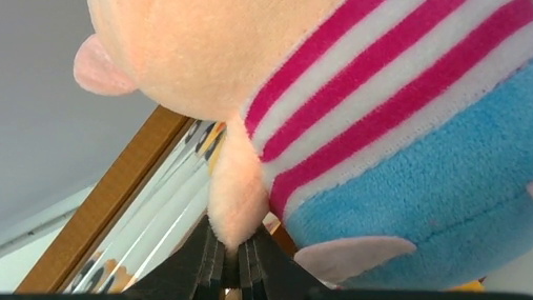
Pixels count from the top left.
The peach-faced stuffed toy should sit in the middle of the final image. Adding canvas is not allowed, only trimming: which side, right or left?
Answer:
left
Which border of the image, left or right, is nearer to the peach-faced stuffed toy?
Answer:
right
